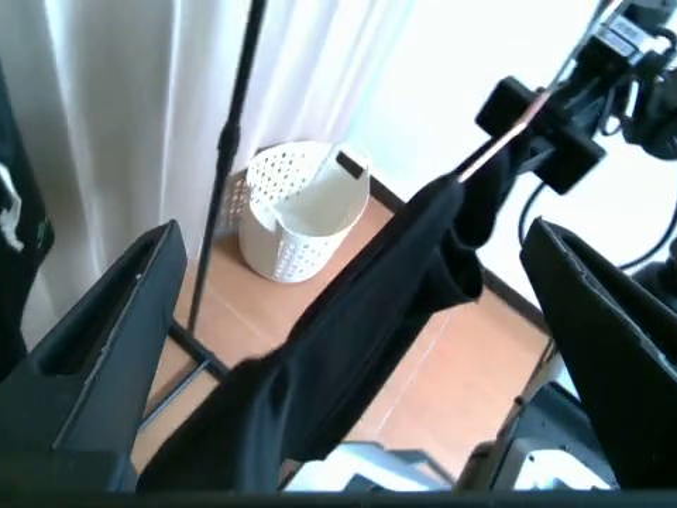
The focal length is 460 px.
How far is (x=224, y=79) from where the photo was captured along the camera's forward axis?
933mm

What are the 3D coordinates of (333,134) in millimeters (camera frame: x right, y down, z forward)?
(-22, -465, 1779)

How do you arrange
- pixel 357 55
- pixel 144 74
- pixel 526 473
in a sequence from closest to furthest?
pixel 526 473
pixel 144 74
pixel 357 55

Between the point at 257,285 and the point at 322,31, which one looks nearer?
the point at 322,31

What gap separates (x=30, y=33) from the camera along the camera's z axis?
55.0cm

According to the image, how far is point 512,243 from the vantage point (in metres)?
1.762

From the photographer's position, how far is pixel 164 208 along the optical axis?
111.7 centimetres

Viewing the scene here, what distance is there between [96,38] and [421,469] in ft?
3.723

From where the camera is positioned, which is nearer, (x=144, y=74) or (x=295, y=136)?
(x=144, y=74)

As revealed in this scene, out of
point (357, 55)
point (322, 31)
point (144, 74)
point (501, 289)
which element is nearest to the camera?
point (144, 74)

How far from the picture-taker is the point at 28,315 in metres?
0.969

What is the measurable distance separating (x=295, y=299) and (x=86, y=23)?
1.103 meters

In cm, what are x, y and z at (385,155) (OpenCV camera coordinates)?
(19.4, -41.0, 191.4)

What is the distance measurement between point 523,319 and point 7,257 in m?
1.819

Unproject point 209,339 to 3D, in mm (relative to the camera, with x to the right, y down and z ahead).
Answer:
(-400, 263, 1395)

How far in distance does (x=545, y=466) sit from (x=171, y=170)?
90.6 cm

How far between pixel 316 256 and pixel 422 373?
562 millimetres

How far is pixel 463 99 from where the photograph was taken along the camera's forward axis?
1.619m

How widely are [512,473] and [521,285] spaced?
1464 mm

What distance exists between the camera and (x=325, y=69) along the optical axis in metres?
1.291

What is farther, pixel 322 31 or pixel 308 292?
pixel 308 292

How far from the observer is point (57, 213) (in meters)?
0.771

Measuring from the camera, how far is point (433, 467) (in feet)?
3.850
